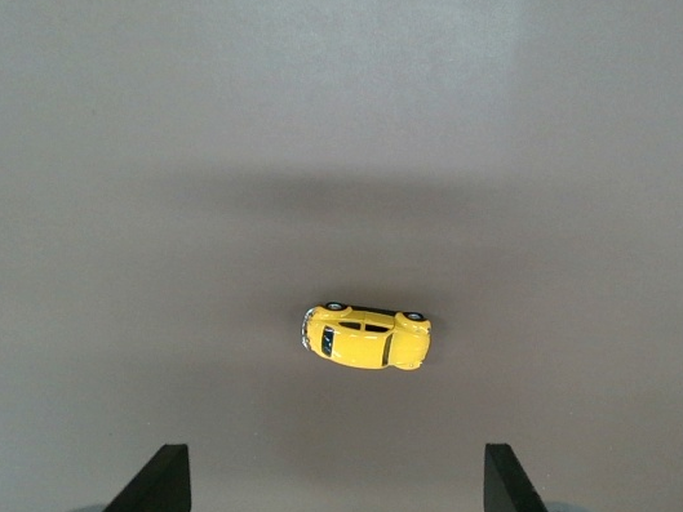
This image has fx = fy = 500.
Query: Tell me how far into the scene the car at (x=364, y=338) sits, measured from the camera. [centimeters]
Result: 40.5cm
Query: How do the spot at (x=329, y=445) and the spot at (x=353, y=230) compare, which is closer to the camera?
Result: the spot at (x=353, y=230)
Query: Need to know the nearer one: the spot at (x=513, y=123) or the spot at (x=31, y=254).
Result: the spot at (x=513, y=123)
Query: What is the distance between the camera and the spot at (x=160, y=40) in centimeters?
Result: 38.4cm
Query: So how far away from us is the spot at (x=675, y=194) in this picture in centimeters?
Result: 38.9cm
